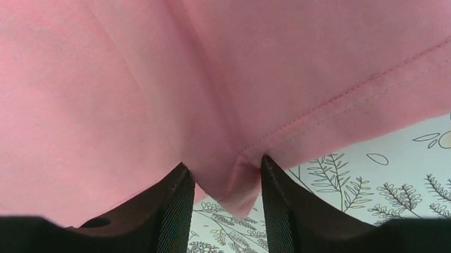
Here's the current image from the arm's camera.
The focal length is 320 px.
Given the gripper's current pointing direction, how far ahead of the fingertips is the pink fabric at pixel (141, 48) (cm)? Leave out the unit.
=> 1.4
Is the pink fabric at pixel (141, 48) to your left, gripper-wise? (yes/no)
=> Yes.
